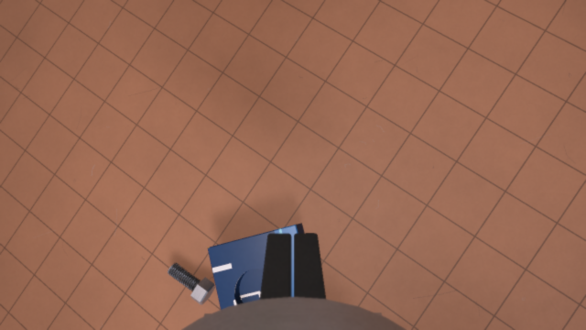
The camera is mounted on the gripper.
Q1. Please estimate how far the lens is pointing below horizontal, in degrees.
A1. 78 deg

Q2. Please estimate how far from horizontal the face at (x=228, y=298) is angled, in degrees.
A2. 0 deg

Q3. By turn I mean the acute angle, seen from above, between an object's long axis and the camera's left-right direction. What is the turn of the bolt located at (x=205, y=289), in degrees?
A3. 32 deg

